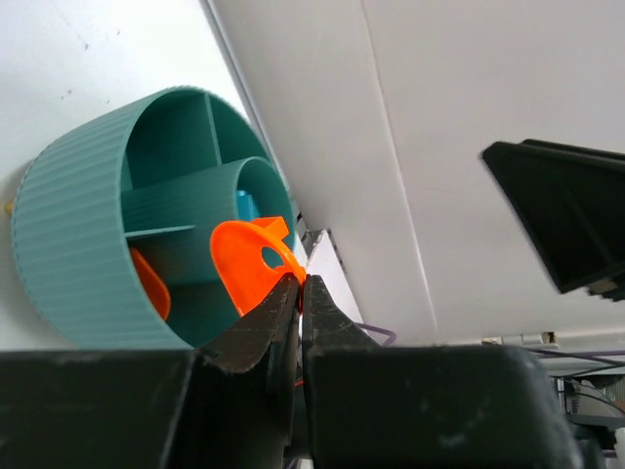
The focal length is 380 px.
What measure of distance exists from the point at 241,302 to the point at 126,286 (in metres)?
0.05

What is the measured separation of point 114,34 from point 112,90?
46 millimetres

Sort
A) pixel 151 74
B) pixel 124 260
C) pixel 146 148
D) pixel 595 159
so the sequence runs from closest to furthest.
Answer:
1. pixel 124 260
2. pixel 595 159
3. pixel 146 148
4. pixel 151 74

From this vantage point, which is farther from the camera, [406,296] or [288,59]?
[406,296]

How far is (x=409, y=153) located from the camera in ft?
1.71

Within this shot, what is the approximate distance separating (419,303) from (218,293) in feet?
1.65

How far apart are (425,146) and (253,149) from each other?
32.0cm

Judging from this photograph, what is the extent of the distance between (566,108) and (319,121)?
0.30 m

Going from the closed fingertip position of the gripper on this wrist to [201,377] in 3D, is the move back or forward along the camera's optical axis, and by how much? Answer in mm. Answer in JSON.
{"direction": "back", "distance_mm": 109}

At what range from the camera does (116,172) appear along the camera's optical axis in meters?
0.15

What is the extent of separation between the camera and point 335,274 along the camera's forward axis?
1.981 ft

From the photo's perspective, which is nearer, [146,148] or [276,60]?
[146,148]

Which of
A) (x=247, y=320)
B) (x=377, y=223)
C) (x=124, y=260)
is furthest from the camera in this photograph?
(x=377, y=223)

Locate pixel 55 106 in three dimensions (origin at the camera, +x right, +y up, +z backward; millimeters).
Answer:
(-157, 81, -228)

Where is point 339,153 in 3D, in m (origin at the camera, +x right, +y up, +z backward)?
(0.034, 0.120, -0.535)

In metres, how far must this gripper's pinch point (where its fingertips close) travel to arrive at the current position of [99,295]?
0.09

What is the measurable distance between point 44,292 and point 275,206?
0.12 metres

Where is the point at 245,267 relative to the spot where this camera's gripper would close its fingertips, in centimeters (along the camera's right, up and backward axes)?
(-2.3, 0.5, -0.9)

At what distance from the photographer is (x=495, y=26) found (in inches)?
16.73

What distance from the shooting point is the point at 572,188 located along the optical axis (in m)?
0.17

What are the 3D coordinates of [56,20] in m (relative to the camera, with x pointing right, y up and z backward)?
(-0.163, 0.138, -0.238)

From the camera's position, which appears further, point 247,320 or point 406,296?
point 406,296

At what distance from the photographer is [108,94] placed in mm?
265

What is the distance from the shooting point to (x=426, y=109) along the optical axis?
486mm

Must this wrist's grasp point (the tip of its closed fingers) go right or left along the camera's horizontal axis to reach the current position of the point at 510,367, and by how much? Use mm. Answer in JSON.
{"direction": "right", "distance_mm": 22}

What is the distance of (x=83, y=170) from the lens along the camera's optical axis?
15.7 cm

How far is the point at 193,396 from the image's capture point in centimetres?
3.9
